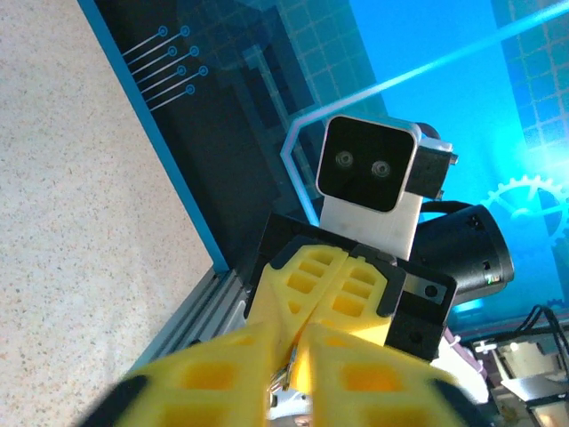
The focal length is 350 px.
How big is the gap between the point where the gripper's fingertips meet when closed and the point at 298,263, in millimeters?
48

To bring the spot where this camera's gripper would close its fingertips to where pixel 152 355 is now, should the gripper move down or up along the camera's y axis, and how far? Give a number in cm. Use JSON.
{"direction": "down", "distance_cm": 16.0}

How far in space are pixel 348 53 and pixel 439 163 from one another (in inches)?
19.40

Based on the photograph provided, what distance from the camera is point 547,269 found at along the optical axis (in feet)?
2.082

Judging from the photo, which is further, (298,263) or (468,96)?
(468,96)

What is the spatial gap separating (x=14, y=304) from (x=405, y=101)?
60.4 cm

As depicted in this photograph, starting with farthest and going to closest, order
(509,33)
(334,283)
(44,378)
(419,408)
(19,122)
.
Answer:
(509,33), (19,122), (44,378), (334,283), (419,408)

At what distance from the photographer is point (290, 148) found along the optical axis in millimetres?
651

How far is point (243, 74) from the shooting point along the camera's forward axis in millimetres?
624

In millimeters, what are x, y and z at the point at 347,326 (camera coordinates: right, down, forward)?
(20, 37, 111)

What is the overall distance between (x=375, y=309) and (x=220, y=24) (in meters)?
0.623

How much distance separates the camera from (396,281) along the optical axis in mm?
140

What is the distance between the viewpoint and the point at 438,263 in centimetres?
22.3

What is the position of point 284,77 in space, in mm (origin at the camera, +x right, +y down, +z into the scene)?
(1, -240, 613)

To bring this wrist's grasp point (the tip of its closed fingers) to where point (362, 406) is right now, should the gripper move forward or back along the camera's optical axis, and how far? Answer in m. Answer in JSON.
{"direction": "back", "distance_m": 0.037}

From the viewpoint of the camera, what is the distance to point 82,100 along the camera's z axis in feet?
1.665

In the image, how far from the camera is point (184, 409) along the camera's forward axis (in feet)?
0.189

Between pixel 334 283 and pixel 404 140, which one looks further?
pixel 404 140

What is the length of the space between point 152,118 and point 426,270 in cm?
63.6

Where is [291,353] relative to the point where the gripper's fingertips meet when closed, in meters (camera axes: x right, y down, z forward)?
(0.001, 0.008, 0.010)

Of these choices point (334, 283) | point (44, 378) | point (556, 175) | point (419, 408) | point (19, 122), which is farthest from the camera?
point (556, 175)

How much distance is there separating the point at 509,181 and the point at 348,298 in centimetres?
60.7

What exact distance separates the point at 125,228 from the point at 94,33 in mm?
360

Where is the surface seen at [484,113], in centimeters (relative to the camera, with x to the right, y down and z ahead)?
(33.4, -16.6, 57.1)

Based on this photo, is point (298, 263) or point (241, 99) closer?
point (298, 263)

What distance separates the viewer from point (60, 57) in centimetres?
49.6

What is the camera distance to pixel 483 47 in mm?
542
